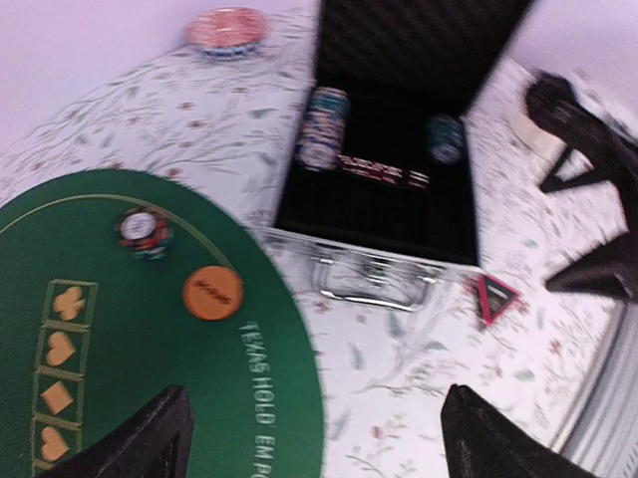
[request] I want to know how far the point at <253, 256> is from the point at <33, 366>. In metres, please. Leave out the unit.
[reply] 0.245
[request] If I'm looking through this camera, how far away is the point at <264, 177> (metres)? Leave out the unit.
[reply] 0.348
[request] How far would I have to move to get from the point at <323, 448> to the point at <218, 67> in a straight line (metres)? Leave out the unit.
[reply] 0.474
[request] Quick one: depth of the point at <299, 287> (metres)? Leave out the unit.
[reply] 0.298
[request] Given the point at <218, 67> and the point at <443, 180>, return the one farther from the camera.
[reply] point at <218, 67>
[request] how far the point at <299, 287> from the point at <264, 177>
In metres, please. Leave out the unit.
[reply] 0.123
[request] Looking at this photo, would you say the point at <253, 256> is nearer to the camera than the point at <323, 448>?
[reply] no
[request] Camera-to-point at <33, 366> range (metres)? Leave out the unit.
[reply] 0.224
